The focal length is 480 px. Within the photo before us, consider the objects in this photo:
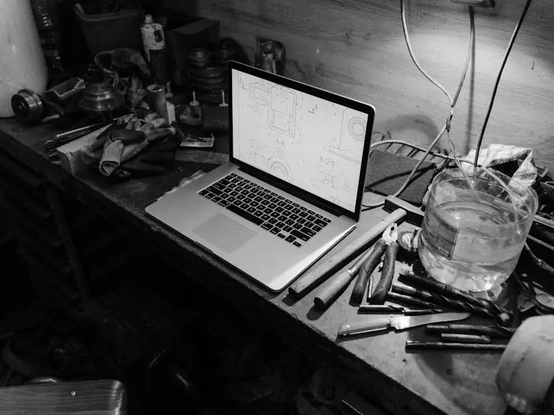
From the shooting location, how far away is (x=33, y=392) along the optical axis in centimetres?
104

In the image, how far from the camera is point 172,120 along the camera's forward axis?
150 cm

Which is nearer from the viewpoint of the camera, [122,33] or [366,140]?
[366,140]

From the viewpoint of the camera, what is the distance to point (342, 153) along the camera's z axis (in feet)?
3.45

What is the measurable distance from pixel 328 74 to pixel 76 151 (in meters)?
0.76

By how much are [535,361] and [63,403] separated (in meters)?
0.91

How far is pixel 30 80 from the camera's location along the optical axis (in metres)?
1.53

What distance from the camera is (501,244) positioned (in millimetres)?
914

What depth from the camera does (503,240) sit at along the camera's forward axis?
0.91m

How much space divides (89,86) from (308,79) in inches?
25.9

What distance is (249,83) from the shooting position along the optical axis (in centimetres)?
116

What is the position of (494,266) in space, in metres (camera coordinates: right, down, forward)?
(0.42, 0.11, 0.92)

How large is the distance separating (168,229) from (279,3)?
809 mm

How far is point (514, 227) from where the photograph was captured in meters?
0.90

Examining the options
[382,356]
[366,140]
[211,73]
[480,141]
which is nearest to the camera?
[382,356]

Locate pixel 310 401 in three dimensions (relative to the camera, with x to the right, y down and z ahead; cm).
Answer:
(9, 52, 129)

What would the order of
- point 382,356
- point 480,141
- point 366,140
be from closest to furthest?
point 382,356, point 366,140, point 480,141

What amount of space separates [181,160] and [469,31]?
0.81 metres

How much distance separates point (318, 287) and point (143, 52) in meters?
1.15

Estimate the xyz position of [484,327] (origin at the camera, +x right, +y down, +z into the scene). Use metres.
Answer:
(0.37, 0.21, 0.86)

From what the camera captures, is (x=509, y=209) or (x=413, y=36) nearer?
(x=509, y=209)

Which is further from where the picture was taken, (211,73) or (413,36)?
(211,73)

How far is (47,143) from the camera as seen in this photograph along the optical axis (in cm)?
137
